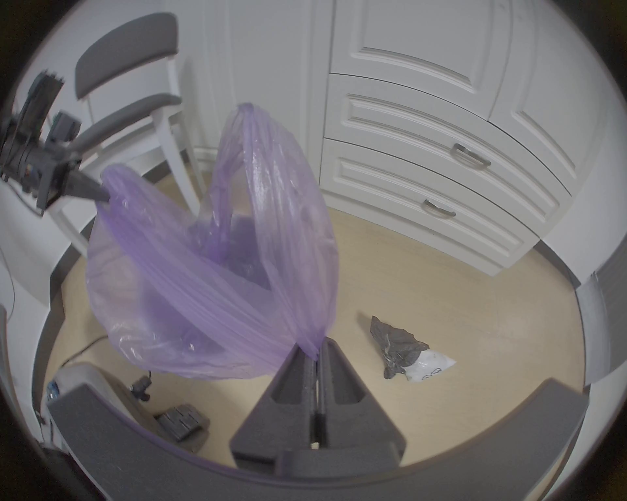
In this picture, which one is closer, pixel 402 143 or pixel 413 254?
pixel 402 143

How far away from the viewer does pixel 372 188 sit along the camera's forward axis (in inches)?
19.94

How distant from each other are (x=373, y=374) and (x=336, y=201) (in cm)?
55.3

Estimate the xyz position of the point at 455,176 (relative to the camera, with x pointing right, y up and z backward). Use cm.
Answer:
(38.1, 20.0, -35.0)

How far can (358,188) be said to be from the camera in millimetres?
528

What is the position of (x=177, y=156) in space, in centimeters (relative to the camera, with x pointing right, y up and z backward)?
(-26.4, 18.5, -24.6)

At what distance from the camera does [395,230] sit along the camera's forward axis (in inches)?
23.04

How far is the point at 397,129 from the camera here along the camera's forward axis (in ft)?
1.13

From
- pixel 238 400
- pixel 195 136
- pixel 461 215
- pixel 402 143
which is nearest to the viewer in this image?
pixel 238 400

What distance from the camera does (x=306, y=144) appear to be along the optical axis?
48.7cm

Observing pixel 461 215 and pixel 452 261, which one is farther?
pixel 452 261

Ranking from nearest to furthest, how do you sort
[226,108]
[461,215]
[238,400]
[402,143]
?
[238,400] → [402,143] → [461,215] → [226,108]

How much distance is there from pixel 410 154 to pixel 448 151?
0.10 metres

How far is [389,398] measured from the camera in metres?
0.29

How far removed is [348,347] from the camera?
0.36 m

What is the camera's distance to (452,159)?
32.4 cm

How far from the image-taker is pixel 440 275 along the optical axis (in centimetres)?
49.1

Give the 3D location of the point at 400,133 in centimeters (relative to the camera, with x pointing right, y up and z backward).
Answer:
(22.0, 29.9, -34.8)

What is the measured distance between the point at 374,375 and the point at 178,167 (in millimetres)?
614

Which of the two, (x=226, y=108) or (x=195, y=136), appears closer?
(x=226, y=108)

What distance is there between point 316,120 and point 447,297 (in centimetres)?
67.0

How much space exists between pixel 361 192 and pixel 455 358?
57.9 centimetres

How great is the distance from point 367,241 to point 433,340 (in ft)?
1.19
